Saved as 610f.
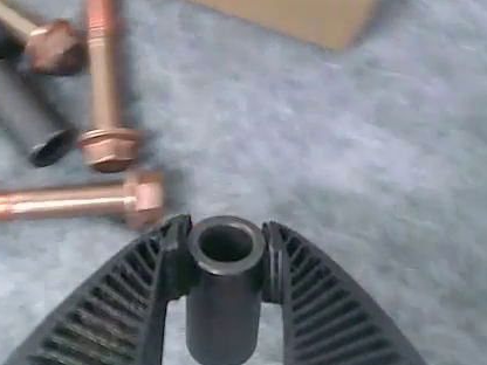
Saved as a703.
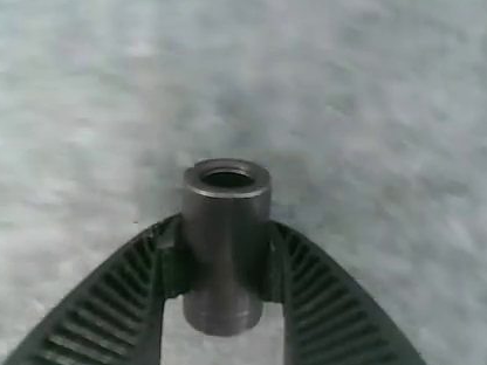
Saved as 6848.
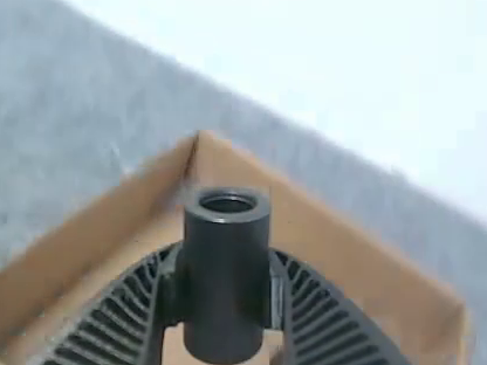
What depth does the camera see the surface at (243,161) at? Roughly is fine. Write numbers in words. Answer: Thirteen inches.
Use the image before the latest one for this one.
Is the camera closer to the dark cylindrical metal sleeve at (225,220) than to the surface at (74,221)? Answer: Yep.
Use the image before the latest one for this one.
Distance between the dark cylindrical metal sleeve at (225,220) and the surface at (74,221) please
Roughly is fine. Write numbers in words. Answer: Two inches.
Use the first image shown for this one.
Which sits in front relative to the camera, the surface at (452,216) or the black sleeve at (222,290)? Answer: The black sleeve at (222,290).
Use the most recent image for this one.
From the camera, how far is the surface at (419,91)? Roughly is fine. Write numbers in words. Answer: Eighteen inches.
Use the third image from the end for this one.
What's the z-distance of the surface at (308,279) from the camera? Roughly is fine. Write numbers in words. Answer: Four inches.
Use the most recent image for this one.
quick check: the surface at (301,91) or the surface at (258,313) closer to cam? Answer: The surface at (258,313).
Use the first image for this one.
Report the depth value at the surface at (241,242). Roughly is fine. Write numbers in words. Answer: Five inches.
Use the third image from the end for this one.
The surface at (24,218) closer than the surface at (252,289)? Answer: Nope.
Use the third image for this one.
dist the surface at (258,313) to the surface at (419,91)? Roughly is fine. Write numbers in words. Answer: Fifteen inches.
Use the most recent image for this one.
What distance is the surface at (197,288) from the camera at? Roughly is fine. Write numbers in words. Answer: Five inches.
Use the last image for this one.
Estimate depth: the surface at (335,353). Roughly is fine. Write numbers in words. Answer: Four inches.
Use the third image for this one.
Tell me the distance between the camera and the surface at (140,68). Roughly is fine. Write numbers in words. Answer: Nineteen inches.
